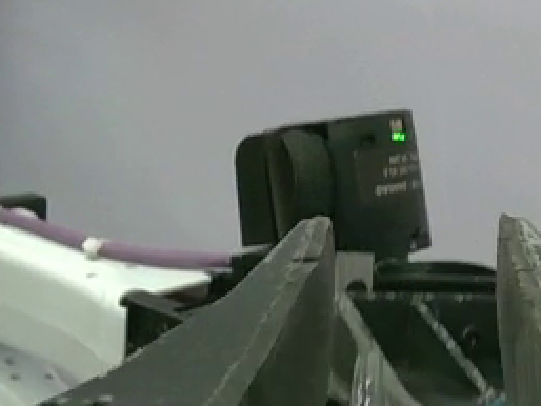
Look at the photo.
* **the spot at pixel column 198, row 278 z-depth (mm):** 417
* **spatial distance the spot at pixel column 1, row 181 to the spot at pixel column 64, row 188 (mm):** 47
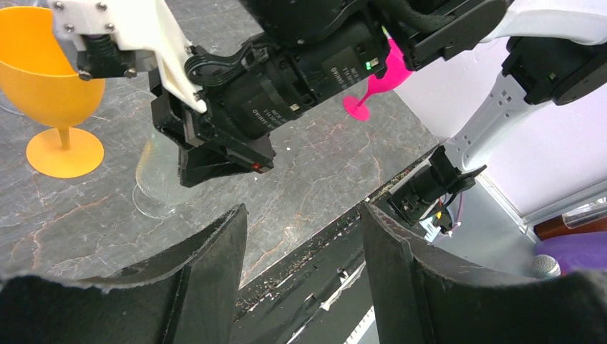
* **the spot at pixel column 547, row 232 z-depth (mm):** 791
* **spatial distance the spot at pixel column 547, row 232 to the spot at pixel column 488, row 60 (mm):** 464
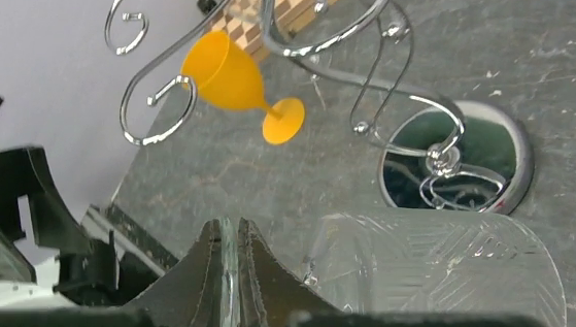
* **the spot at pixel column 42, row 191 z-depth (mm):** 405
* **spatial distance the spot at pixel column 213, row 215 to the spot at pixel column 73, row 118 (mm):** 386
